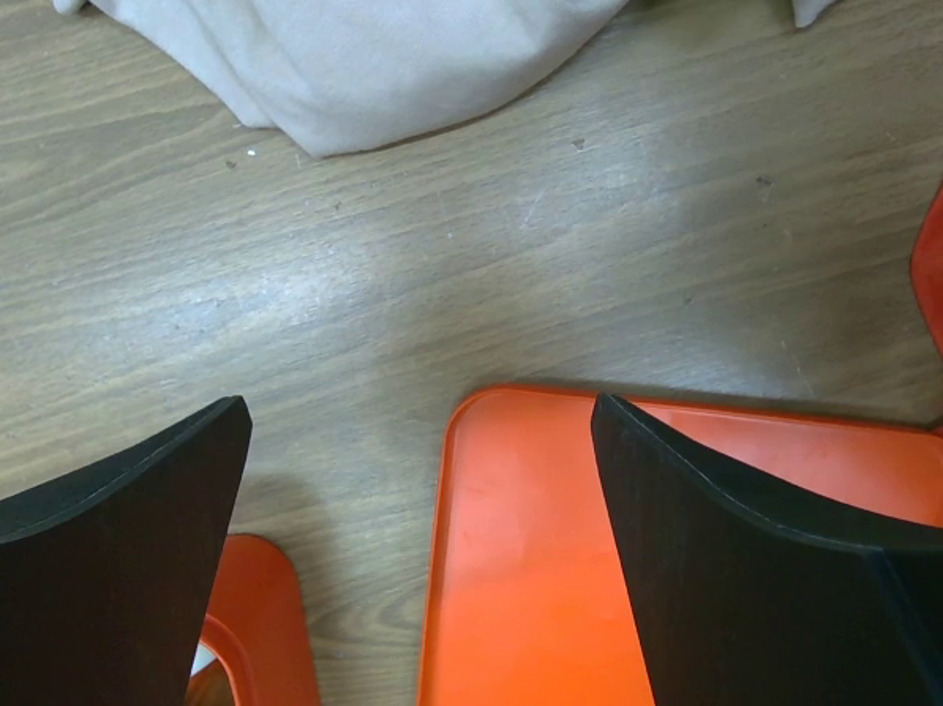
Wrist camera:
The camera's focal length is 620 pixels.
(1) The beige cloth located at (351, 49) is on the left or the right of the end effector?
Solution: left
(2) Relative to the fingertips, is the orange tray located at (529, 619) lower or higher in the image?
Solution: lower
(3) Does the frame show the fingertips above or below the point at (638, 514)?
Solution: above
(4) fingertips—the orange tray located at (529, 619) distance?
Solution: 13.8 cm
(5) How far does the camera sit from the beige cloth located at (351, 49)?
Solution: 19.2 cm
